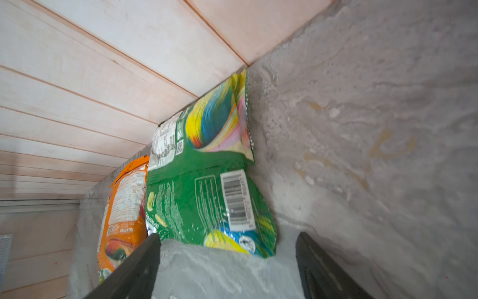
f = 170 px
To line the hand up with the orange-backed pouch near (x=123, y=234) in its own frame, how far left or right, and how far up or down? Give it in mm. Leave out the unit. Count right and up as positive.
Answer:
(-130, -91)
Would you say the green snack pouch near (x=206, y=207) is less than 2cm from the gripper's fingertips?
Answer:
Nope.
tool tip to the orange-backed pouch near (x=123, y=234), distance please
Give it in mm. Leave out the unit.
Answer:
175
